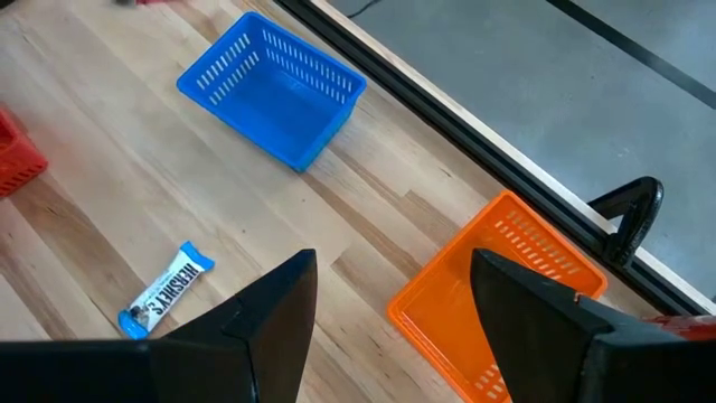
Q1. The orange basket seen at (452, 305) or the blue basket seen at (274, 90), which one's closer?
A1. the orange basket

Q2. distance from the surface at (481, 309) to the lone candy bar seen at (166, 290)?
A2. ~319 mm

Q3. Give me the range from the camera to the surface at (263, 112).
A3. ~402 mm

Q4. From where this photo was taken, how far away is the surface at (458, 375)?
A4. ~318 mm

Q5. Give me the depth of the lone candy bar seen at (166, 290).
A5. ~330 mm

